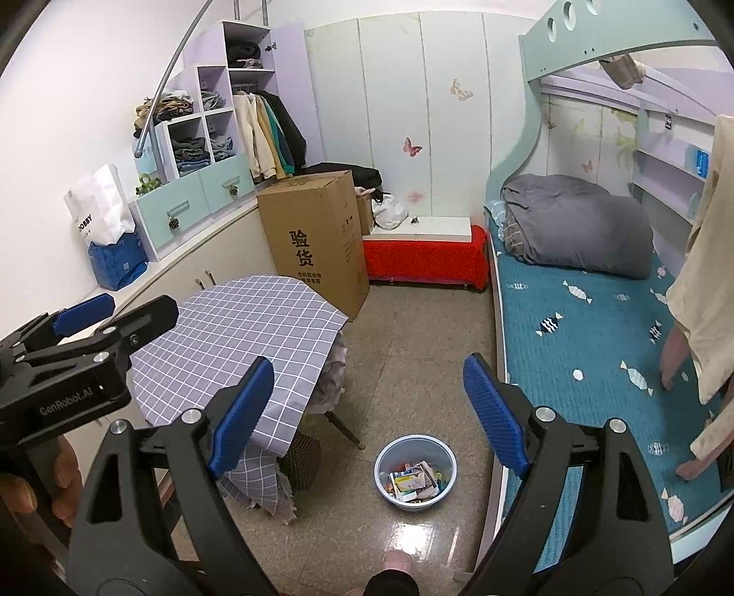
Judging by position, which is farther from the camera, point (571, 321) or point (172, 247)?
point (172, 247)

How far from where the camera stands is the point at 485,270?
1678 mm

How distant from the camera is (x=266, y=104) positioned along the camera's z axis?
56.24 inches

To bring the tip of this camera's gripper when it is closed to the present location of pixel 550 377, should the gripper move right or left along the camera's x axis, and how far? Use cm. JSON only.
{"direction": "right", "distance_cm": 55.3}

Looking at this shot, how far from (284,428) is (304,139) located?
185.3 cm

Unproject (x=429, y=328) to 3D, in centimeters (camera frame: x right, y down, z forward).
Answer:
(34.4, 26.3, 159.4)

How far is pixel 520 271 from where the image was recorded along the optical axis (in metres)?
1.190

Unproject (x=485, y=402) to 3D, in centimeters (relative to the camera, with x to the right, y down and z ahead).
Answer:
(4.3, 4.4, 9.2)

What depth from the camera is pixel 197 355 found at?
0.592 metres

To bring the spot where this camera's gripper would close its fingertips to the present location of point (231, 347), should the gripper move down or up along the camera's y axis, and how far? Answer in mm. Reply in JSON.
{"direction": "down", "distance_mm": 118}

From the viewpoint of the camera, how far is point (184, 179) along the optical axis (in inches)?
41.29

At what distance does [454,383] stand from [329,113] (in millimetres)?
1855

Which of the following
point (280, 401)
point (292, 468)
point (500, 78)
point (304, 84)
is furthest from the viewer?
point (304, 84)

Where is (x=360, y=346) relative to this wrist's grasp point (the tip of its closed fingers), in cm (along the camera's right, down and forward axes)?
(-5.1, 31.8, 141.2)

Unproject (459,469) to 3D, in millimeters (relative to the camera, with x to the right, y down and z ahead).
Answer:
(350, 726, 886)

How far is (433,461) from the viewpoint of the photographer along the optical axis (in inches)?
32.98

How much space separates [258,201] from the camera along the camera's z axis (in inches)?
55.69

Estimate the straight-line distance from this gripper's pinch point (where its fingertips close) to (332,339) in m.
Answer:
0.483

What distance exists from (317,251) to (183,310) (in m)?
0.844

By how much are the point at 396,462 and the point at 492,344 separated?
84.2cm

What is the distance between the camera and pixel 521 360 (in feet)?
2.594

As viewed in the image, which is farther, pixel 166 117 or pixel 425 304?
pixel 425 304

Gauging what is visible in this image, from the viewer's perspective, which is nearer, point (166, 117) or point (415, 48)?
point (166, 117)

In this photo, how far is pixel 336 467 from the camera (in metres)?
0.964

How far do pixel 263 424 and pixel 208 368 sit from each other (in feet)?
0.707

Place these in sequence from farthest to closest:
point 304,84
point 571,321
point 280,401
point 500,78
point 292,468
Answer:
point 304,84 → point 500,78 → point 571,321 → point 292,468 → point 280,401

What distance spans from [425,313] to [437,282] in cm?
25.3
